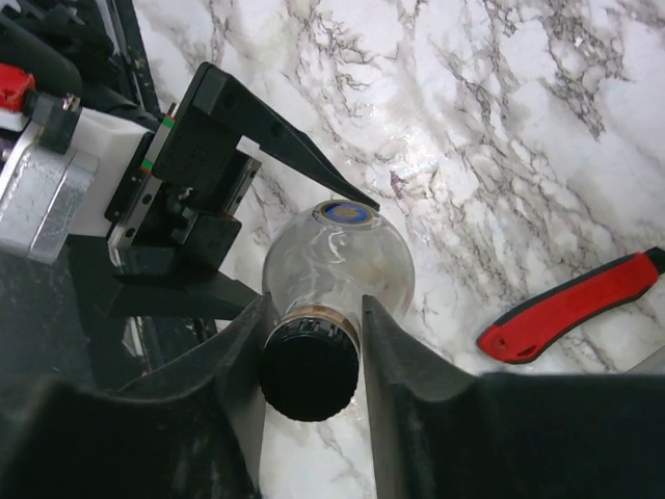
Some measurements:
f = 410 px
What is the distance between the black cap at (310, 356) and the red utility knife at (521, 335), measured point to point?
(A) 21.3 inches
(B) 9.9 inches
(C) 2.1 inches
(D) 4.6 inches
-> (B)
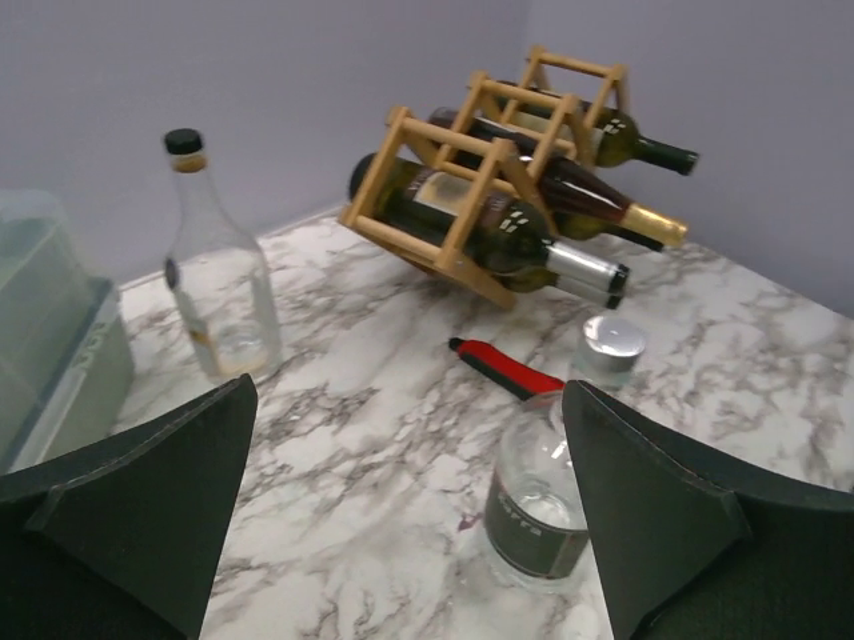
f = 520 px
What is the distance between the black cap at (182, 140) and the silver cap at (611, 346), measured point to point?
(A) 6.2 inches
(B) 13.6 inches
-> (B)
